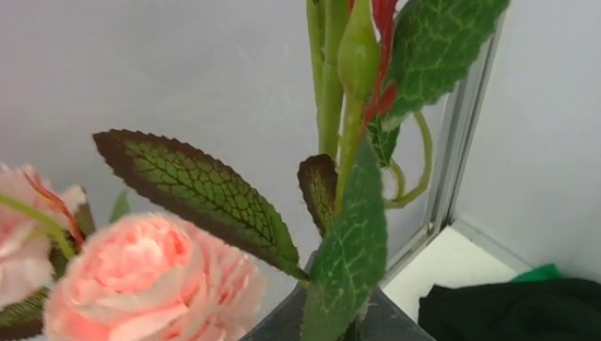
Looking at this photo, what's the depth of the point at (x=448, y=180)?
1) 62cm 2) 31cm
1) 62cm
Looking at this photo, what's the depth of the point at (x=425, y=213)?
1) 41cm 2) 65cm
2) 65cm
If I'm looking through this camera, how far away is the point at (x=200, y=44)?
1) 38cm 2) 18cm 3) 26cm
3) 26cm
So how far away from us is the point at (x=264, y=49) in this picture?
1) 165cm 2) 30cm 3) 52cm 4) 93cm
2) 30cm
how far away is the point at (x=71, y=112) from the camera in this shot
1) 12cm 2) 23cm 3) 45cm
2) 23cm
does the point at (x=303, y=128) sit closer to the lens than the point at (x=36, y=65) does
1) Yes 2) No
2) No
